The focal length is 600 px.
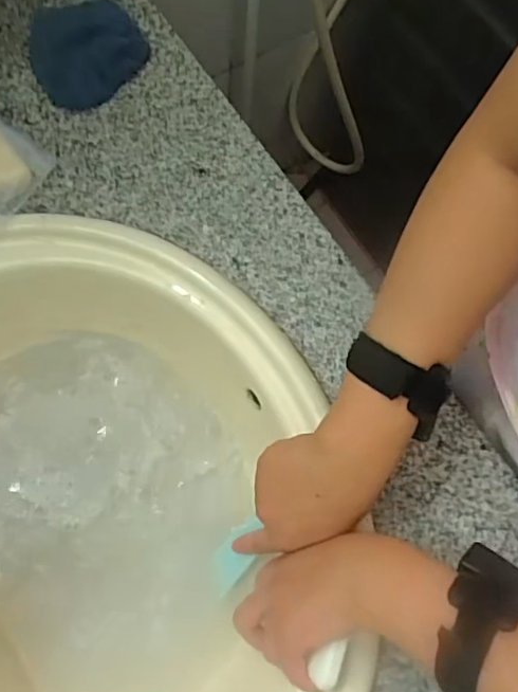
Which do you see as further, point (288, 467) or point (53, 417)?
point (53, 417)

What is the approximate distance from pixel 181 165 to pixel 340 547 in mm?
363

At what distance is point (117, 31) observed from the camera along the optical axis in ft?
1.848

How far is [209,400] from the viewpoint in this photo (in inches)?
22.52

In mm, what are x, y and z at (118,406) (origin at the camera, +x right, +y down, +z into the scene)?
(-135, 58, 576)

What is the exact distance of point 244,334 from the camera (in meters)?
0.514

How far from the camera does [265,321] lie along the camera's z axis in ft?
1.717

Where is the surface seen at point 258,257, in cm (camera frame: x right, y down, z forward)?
(-0.1, -8.0, 54.2)

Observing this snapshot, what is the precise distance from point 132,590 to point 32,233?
326mm

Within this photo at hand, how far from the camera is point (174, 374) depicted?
1.898 ft

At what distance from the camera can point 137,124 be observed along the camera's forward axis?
0.570 metres

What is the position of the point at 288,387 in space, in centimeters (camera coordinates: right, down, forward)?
(2.4, 3.4, 50.7)

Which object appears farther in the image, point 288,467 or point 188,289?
point 188,289

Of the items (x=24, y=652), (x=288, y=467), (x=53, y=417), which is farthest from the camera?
(x=53, y=417)

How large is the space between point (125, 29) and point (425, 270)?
0.407m

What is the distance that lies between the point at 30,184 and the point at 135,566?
35.5cm

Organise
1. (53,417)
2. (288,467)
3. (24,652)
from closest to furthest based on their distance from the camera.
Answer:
1. (288,467)
2. (24,652)
3. (53,417)

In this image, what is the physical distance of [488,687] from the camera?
1.037 feet

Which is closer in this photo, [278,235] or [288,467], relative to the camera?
[288,467]

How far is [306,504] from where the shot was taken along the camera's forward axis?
1.384ft

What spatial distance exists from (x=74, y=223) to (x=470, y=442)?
38.9cm

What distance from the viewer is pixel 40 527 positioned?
0.536 meters

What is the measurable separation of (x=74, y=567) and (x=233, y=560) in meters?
0.139
